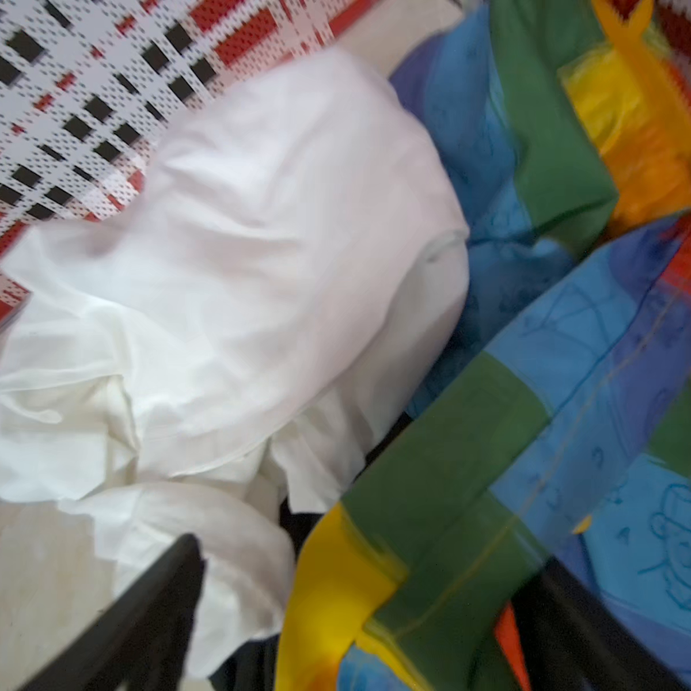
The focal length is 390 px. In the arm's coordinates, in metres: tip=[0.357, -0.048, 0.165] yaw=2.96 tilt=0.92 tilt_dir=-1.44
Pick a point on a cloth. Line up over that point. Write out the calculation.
Cloth: at (565, 61)
Going straight down, the gripper lands at: (452, 528)
Gap right in the image ≈ 0.082 m
Gap up in the image ≈ 0.177 m
Image right, in the arm's axes = (cos(yaw), sin(yaw)) = (cos(2.96), sin(2.96)) = (-0.984, 0.181)
Image up, in the arm's axes = (-sin(yaw), cos(yaw)) = (-0.181, -0.984)
Move = gap right × image right + gap up × image up = 0.082 × (-0.984, 0.181) + 0.177 × (-0.181, -0.984) = (-0.113, -0.159) m
New position = tip + move = (0.357, -0.048) + (-0.113, -0.159) = (0.244, -0.207) m
Length of the move = √((-0.113)² + (-0.159)²) = 0.195 m
Lined up before moving (within 0.02 m)? 0.195 ≥ 0.02, so no
